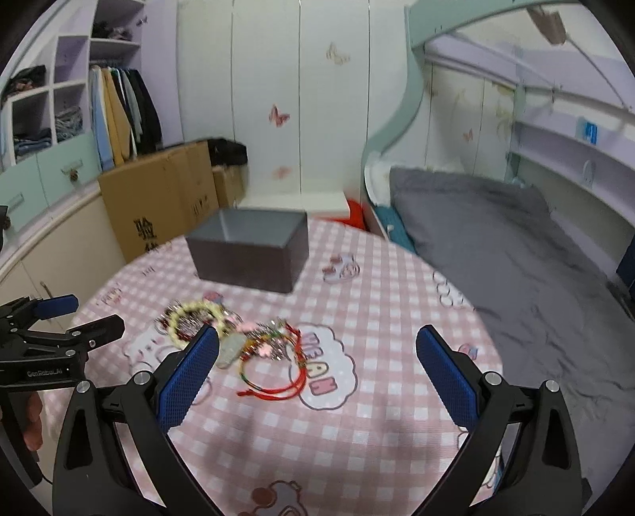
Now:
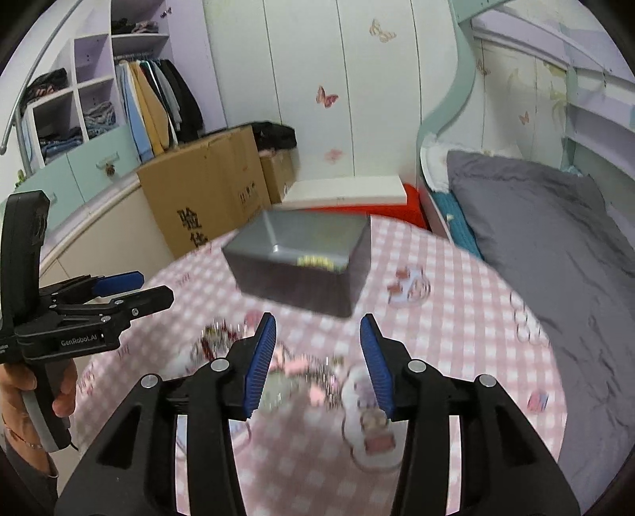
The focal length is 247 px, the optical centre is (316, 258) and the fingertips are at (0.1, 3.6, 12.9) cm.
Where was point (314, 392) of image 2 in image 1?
[263, 348]
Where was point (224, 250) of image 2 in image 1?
[188, 239]
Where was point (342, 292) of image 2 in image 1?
[284, 274]
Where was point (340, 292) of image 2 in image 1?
[283, 275]
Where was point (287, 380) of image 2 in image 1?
[240, 340]
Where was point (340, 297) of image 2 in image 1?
[282, 278]
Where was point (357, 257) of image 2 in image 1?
[297, 248]
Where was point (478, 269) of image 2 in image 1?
[404, 255]
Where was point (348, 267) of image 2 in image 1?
[288, 255]
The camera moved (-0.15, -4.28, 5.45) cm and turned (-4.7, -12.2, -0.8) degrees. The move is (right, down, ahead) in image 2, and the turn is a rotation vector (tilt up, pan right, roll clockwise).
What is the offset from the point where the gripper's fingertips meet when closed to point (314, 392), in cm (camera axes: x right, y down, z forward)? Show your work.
Match in image 1: (263, 348)
Lens distortion: too large to triangulate
Depth ≈ 18.2 cm
Right of the camera ≈ -0.1 cm
Down from the camera ≈ 11.1 cm
From the fingertips = (right, down, depth) − fingertips = (-0.1, 11.1, 18.2) − (0.1, 3.6, 12.9) = (-0.2, 7.5, 5.3) cm
Would the fingertips close on that exact spot? no
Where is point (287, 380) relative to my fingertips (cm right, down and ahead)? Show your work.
Match in image 1: (240, 340)
Lens distortion: too large to triangulate
Depth ≈ 19.4 cm
Right of the camera ≈ -2.5 cm
Down from the camera ≈ 10.6 cm
From the fingertips = (right, down, depth) − fingertips = (-2.5, 10.6, 19.4) − (0.1, 3.6, 12.9) = (-2.6, 7.0, 6.5) cm
Would the fingertips close on that exact spot? no
